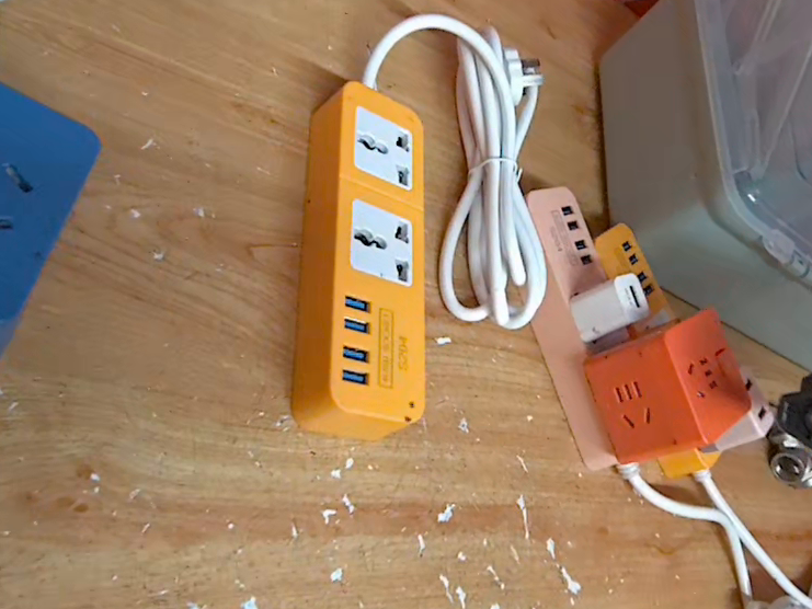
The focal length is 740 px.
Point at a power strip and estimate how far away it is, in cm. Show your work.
Position in the image: (362, 250)
Edge pixels: (302, 258), (423, 263)
Apparent size = sqrt((423 - 302)^2 + (263 - 258)^2) = 121 px
Physical size: about 5.6 cm
Depth = focal length * physical size / apparent size = 740 * 5.6 / 121 = 34.2 cm
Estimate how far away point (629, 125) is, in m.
0.537
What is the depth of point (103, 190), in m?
0.292
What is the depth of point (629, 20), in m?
0.681
